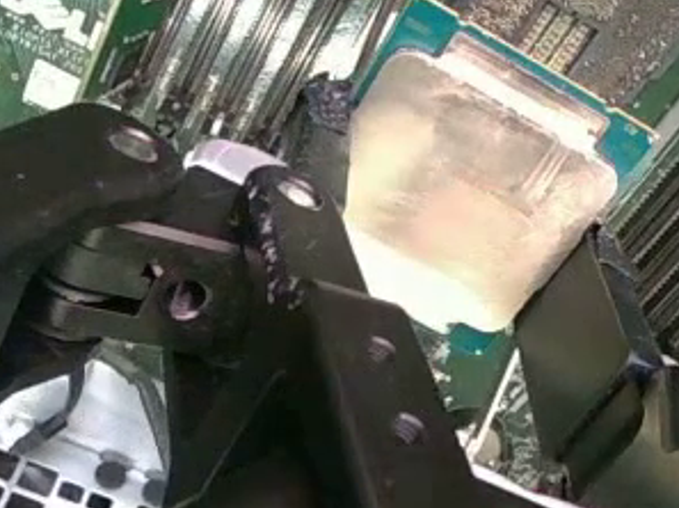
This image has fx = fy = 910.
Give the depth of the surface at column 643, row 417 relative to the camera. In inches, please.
4.5 inches
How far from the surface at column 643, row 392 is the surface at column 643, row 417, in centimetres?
0.5 centimetres
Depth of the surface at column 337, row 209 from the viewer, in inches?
4.6 inches
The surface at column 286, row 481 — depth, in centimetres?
7.6 centimetres
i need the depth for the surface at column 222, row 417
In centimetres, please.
10.0 centimetres
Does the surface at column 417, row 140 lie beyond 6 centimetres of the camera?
Yep
